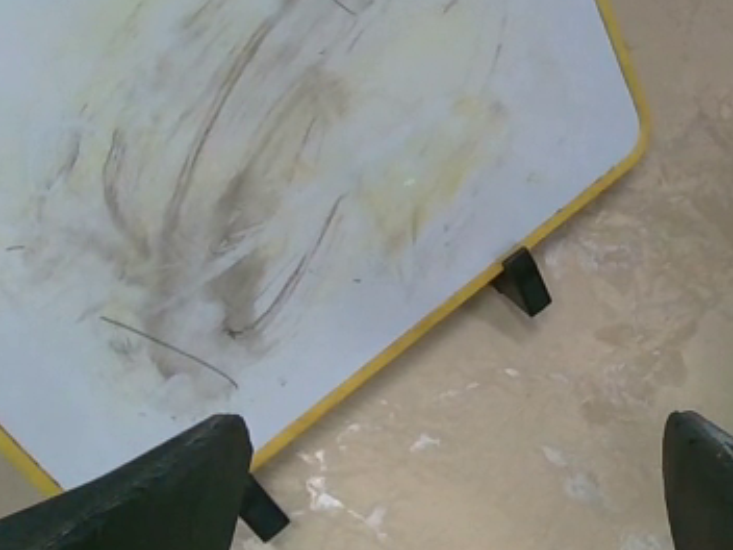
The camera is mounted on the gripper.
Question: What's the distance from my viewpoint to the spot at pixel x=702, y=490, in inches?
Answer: 4.5 in

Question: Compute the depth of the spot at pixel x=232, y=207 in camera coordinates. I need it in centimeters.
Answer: 30.4 cm

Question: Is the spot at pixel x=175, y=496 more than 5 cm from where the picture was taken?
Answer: yes

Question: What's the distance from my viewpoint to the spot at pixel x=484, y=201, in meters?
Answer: 0.347 m

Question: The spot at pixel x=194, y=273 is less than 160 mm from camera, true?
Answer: no

